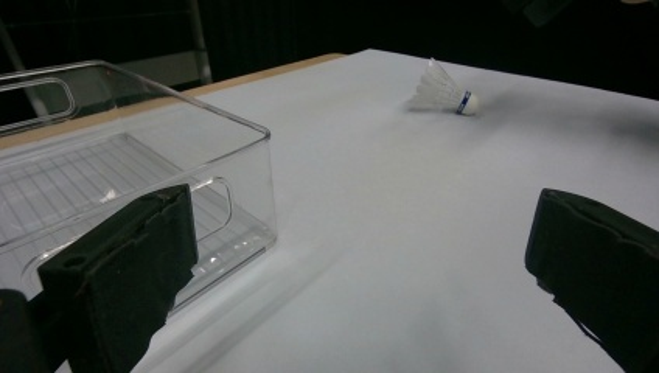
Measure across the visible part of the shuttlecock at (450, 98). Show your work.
Actual span ~ 7.7 cm
Endpoints: (419, 83), (476, 111)
Span in pixels = sqrt((476 - 419)**2 + (111 - 83)**2) = 64 px
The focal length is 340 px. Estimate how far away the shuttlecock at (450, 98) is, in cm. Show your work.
Depth = focal length * actual span / span in pixels = 340 * 7.7 / 64 = 40.9 cm
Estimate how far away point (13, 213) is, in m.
0.249
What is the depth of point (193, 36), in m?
1.591
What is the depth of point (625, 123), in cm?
40.2
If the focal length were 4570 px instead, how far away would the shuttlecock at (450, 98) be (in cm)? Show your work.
Depth = focal length * actual span / span in pixels = 4570 * 7.7 / 64 = 549.8 cm
